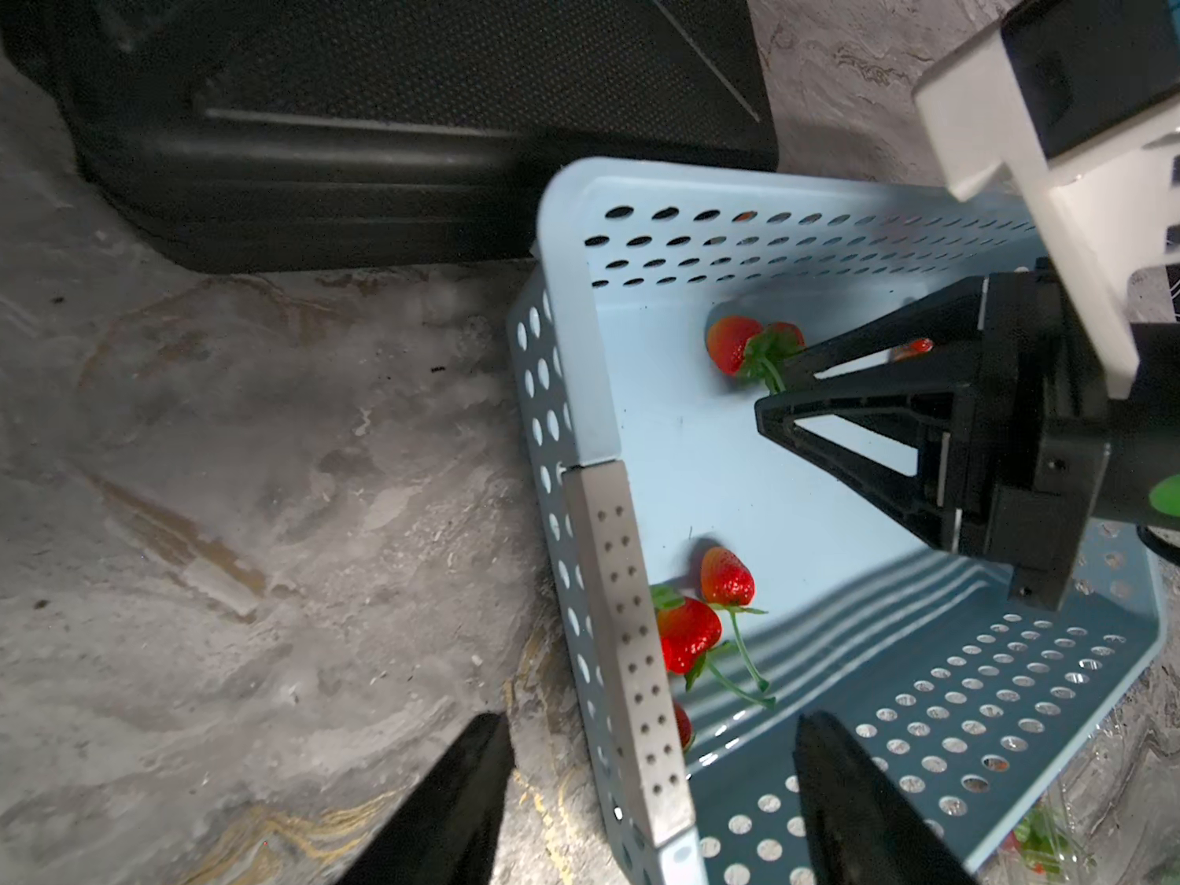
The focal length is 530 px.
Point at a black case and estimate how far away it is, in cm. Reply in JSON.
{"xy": [305, 132], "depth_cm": 11.1}
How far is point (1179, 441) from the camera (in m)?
0.146
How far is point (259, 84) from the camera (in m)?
0.106
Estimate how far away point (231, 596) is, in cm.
14.7
